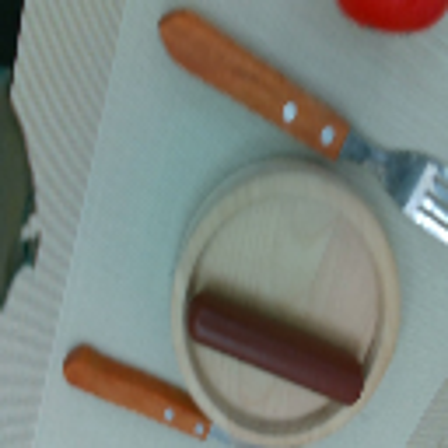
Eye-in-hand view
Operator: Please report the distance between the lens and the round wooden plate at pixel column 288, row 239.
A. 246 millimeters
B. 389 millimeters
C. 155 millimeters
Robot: A
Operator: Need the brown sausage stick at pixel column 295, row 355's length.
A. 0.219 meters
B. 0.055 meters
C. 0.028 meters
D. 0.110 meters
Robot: D
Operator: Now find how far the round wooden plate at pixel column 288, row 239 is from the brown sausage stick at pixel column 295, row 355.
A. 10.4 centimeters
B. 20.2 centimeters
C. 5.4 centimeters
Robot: C
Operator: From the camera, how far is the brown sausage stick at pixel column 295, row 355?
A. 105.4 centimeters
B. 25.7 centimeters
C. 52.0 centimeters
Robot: B
